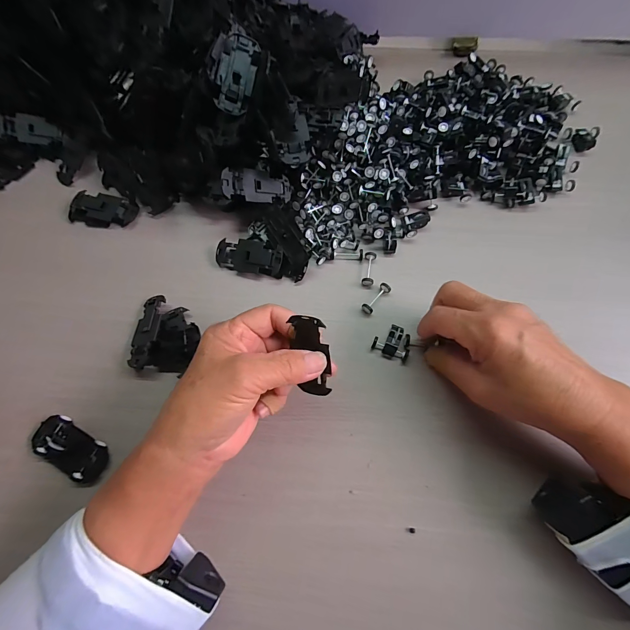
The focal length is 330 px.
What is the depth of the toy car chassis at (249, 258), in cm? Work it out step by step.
Edge pixels: (216, 250), (282, 260)
True size ≈ 6.3 cm
Apparent size = √((282 - 216)² + (260 - 250)²) = 67 px
Depth = focal length × true size / apparent size = 330 × 6.3 / 67 = 31.0 cm
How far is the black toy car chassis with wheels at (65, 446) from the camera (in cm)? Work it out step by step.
Edge pixels: (39, 426), (104, 472)
True size ≈ 6.3 cm
Apparent size = √((104 - 39)² + (472 - 426)²) = 80 px
Depth = focal length × true size / apparent size = 330 × 6.3 / 80 = 26.0 cm
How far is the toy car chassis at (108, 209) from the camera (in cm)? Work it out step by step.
Edge pixels: (69, 205), (137, 215)
True size ≈ 6.9 cm
Apparent size = √((137 - 69)² + (215 - 205)²) = 69 px
Depth = focal length × true size / apparent size = 330 × 6.9 / 69 = 33.0 cm
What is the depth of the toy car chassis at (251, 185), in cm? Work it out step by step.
Edge pixels: (220, 181), (291, 191)
True size ≈ 6.6 cm
Apparent size = √((291 - 220)² + (191 - 181)²) = 72 px
Depth = focal length × true size / apparent size = 330 × 6.6 / 72 = 30.2 cm
